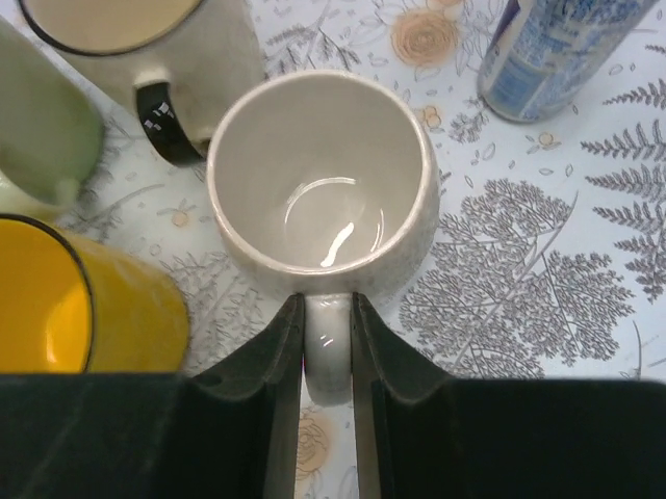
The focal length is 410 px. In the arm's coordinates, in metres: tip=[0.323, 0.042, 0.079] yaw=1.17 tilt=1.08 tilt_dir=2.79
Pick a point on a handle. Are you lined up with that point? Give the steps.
Handle: at (327, 348)
Going straight down, the gripper lands at: (329, 306)
Offset right in the picture ~ 0.001 m
Offset up in the picture ~ -0.015 m
Picture right, in the arm's axes = (cos(yaw), sin(yaw)) = (cos(1.17), sin(1.17)) = (0.390, 0.921)
Picture up, in the arm's axes = (-sin(yaw), cos(yaw)) = (-0.921, 0.390)
Move = offset right * picture right + offset up * picture up = 0.001 * (0.390, 0.921) + (-0.015) * (-0.921, 0.390) = (0.014, -0.005) m
New position = tip + move = (0.323, 0.042) + (0.014, -0.005) = (0.337, 0.037) m
Distance to move = sqrt(0.014**2 + (-0.005)**2) = 0.015 m
Lined up (within 0.02 m)? 0.015 < 0.02, so yes
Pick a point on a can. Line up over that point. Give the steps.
Can: at (548, 46)
Going straight down, the gripper lands at: (329, 306)
Offset right in the picture ~ 0.091 m
Offset up in the picture ~ 0.107 m
Picture right, in the arm's axes = (cos(yaw), sin(yaw)) = (cos(1.17), sin(1.17)) = (0.390, 0.921)
Picture up, in the arm's axes = (-sin(yaw), cos(yaw)) = (-0.921, 0.390)
Move = offset right * picture right + offset up * picture up = 0.091 * (0.390, 0.921) + 0.107 * (-0.921, 0.390) = (-0.063, 0.126) m
New position = tip + move = (0.323, 0.042) + (-0.063, 0.126) = (0.260, 0.168) m
Distance to move = sqrt((-0.063)**2 + 0.126**2) = 0.141 m
Already lined up (within 0.02 m)? 0.141 >= 0.02, so no
